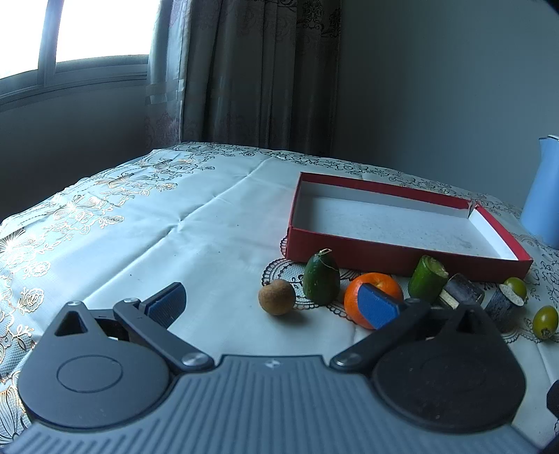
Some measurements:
Operator: Tell me the distance between the shallow red box seen at (405, 260) and the brown longan seen at (276, 297). Answer in centimetres. A rough figure will do.
Robot: I'd say 13 centimeters.
Operator: How distant is point (374, 58) from point (281, 339), in centimetres? A rough figure will do.
Robot: ~129 centimeters
Operator: How far away from the viewer does point (281, 339) sit, in centimetres? A rough figure will do.
Robot: Close to 16 centimeters.
Operator: Depth estimate for the brown longan seen at (276, 297), please. Answer in centimetres. A rough figure will do.
Robot: Looks like 18 centimeters.
Operator: For the log: distance between point (170, 360) and point (205, 28), in centimetres? A rough figure will do.
Robot: Roughly 82 centimeters in a straight line.
Operator: Range to point (170, 360), in centimetres? A rough figure will do.
Robot: 6 centimeters, roughly.
